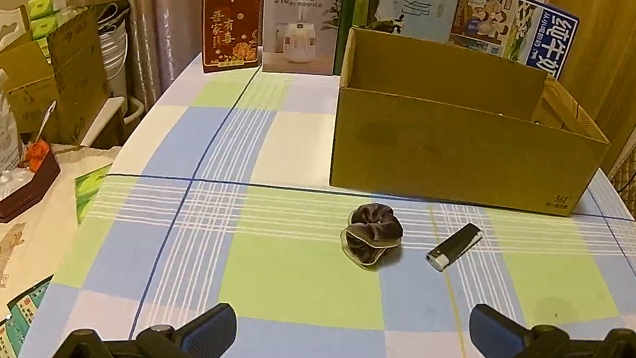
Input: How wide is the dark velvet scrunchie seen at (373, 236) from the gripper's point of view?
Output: 62 mm.
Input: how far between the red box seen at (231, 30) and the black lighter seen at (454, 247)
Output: 526 mm.
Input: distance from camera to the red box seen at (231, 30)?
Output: 554 mm.
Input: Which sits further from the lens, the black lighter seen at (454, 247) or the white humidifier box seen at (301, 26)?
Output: The white humidifier box.
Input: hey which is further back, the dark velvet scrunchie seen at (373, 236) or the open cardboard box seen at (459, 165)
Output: The open cardboard box.
